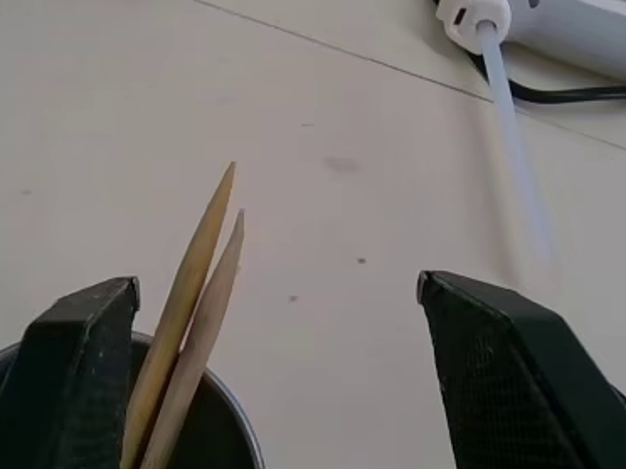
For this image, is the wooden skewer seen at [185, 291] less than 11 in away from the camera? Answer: Yes
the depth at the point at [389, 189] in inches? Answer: 10.9 in
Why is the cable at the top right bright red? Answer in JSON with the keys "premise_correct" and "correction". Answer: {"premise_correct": false, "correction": "The cable at the top right is black, not red."}
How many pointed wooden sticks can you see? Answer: There are two pointed wooden sticks.
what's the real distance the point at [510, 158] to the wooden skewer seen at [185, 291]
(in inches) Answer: 8.2 in
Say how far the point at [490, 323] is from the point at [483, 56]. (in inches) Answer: 9.9 in
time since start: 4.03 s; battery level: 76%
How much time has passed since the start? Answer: 4.03 s
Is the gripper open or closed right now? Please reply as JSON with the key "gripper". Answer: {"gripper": "open"}
